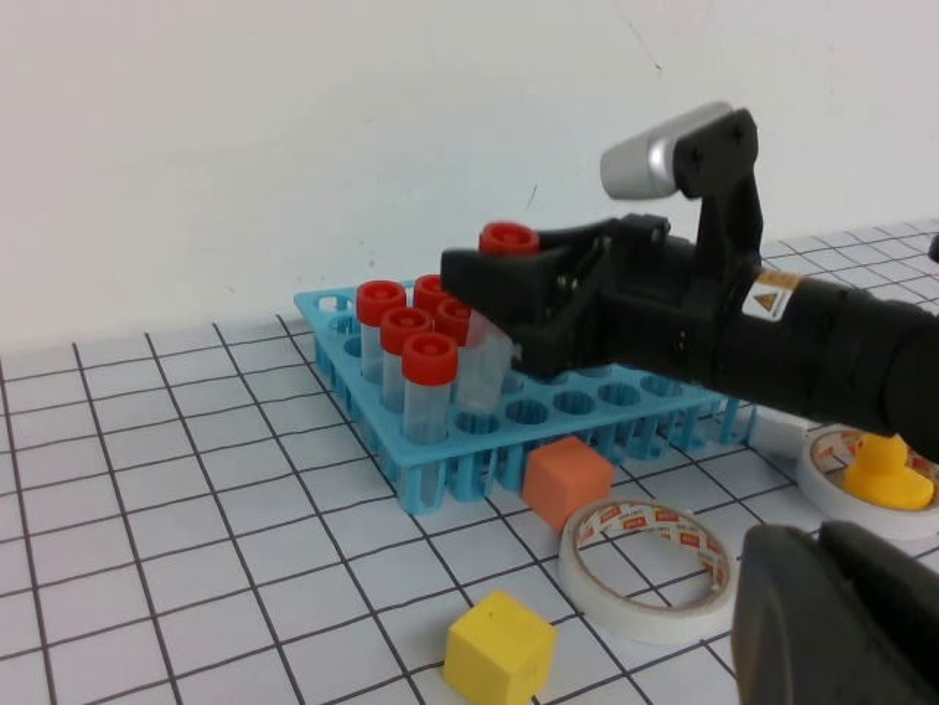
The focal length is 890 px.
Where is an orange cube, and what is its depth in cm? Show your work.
Location: (568, 482)
Edges: (533, 510), (593, 450)
Apparent size = sqrt((593 - 533)^2 + (510 - 450)^2) = 85 px
Physical size ≈ 4.9 cm
Distance = focal length * physical size / apparent size = 890 * 4.9 / 85 = 51.3 cm
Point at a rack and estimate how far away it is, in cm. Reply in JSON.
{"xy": [424, 473], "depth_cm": 48.8}
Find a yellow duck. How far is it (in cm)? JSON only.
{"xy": [892, 470], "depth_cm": 53.0}
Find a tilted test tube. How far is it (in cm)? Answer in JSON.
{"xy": [487, 360], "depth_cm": 46.9}
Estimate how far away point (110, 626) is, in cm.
41.6
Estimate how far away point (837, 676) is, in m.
0.078
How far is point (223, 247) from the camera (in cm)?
64.8
